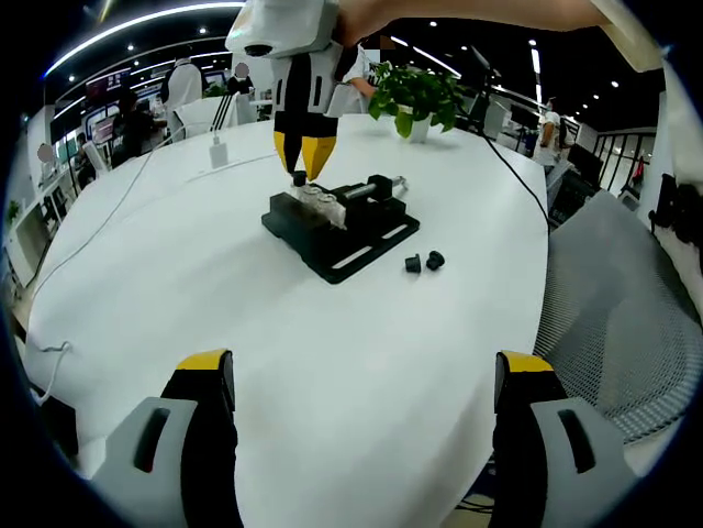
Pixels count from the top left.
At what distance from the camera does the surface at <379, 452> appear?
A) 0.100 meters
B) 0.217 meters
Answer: A)
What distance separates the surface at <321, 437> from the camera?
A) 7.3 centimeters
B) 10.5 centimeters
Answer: B)
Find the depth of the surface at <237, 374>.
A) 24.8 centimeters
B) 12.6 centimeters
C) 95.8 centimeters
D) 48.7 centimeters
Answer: B)
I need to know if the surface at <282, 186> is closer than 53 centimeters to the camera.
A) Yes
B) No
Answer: A)
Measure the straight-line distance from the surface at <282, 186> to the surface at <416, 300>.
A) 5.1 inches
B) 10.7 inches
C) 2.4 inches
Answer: B)
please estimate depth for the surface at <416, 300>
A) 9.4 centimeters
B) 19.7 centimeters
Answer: B)
